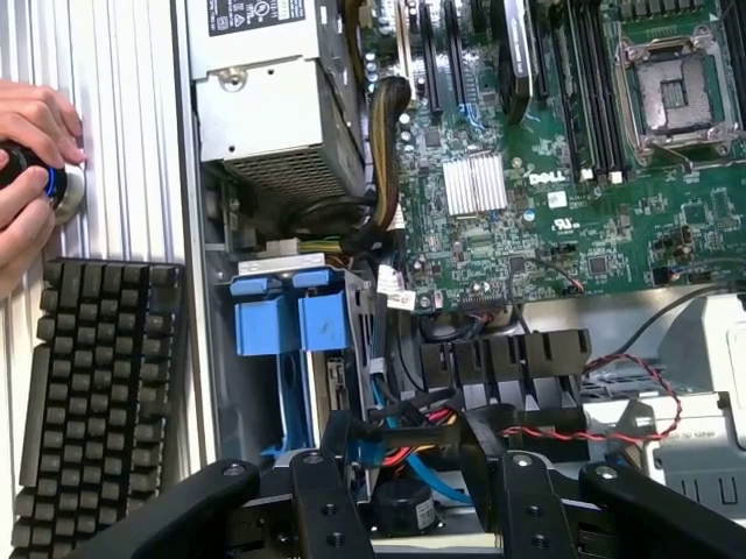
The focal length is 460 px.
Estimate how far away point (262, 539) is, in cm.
9.6
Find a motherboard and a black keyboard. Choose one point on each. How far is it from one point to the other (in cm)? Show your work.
Motherboard: at (571, 139), depth ≈ 34.8 cm
Black keyboard: at (105, 369), depth ≈ 37.5 cm
Offset in the image plane ≈ 41.4 cm
Depth offset = 37.5 − 34.8 = 2.7 cm
Total distance = √(offset in the image plane² + depth offset²) = √(41.4² + 2.7²) = 41.5 cm
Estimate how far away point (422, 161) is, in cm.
36.2
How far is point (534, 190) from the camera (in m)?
0.353
